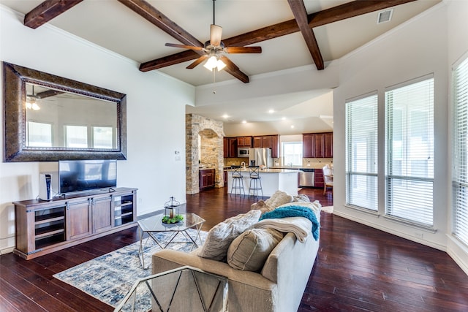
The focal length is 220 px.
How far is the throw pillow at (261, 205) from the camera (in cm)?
318.0
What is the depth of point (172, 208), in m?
2.949
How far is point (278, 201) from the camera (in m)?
3.011
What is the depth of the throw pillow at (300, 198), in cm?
305.5
